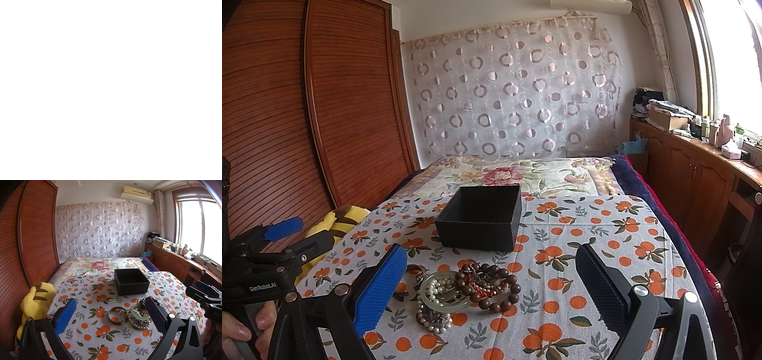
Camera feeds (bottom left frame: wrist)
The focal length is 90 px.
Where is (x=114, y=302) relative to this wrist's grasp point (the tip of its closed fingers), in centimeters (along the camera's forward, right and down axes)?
(17.1, 1.2, 6.8)

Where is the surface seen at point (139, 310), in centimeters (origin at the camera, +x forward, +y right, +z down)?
(24.9, 9.2, 11.7)

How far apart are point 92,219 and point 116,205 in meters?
0.715

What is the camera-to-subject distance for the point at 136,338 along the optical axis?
0.176 m

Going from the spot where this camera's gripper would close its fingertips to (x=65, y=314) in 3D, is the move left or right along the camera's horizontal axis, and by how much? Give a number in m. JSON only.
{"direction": "left", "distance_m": 0.049}

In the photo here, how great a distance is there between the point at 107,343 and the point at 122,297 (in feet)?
0.606

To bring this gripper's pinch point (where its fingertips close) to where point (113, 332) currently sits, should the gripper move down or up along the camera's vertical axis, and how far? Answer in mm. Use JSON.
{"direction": "down", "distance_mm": 127}

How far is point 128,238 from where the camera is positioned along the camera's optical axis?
206.7 cm

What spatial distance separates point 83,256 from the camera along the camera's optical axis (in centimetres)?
213.9

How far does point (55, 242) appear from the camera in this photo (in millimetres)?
1051

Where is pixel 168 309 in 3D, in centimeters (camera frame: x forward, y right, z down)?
(24.7, 21.7, 13.4)

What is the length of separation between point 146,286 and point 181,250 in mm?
1647

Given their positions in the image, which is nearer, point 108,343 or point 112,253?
point 108,343

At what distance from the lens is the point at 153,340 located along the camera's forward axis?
159mm

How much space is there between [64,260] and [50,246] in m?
1.219

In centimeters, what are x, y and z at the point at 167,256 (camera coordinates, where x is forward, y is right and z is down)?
(140.8, 112.9, -35.2)

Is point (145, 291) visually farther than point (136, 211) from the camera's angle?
No

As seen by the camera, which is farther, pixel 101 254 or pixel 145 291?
pixel 101 254

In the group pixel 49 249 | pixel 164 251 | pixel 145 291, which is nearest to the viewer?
pixel 145 291

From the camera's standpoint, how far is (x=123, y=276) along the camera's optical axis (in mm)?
420

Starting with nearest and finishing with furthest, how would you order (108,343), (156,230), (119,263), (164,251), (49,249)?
(108,343) < (49,249) < (119,263) < (164,251) < (156,230)

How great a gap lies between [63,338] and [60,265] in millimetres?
1252

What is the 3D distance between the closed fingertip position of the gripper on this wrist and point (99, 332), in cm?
14.6

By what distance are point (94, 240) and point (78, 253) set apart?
1.717 ft

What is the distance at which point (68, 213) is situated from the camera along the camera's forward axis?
1.525 metres

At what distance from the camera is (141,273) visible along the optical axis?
1.258ft

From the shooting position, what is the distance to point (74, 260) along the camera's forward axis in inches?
52.10
